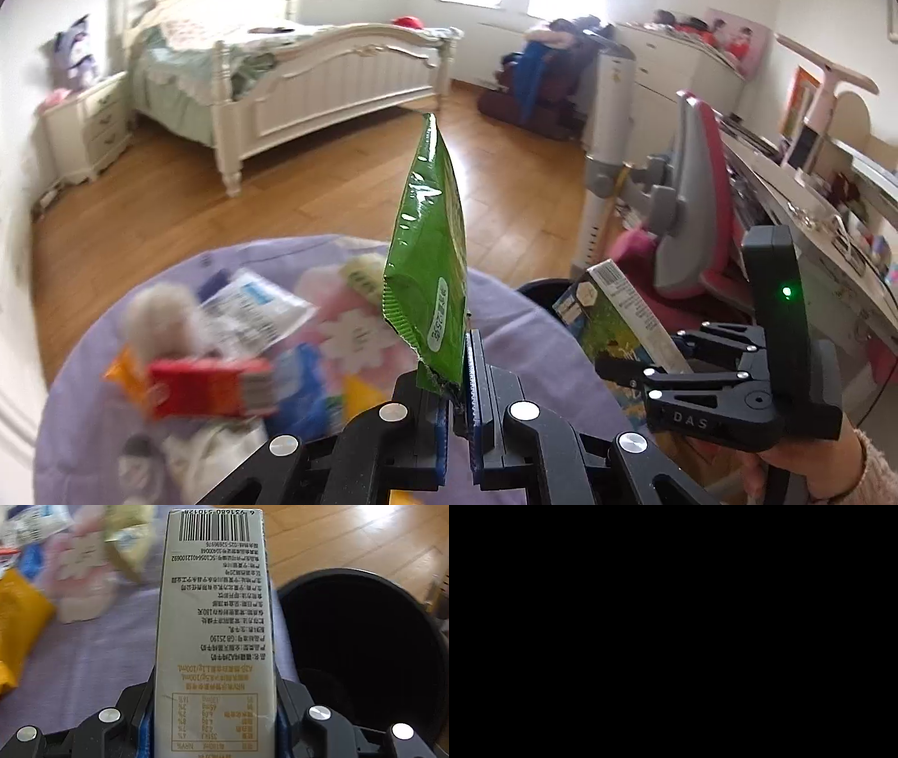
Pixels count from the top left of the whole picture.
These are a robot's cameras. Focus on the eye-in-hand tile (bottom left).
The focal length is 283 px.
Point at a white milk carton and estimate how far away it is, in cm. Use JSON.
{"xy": [214, 645], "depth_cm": 8.7}
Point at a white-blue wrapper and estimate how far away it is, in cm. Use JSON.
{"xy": [38, 517], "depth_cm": 27.2}
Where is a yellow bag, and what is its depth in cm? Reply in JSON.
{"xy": [2, 635], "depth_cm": 17.5}
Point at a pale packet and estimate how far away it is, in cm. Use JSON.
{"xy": [127, 535], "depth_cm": 22.1}
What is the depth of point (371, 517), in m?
1.043
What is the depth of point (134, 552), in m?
0.217
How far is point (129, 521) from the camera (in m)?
0.236
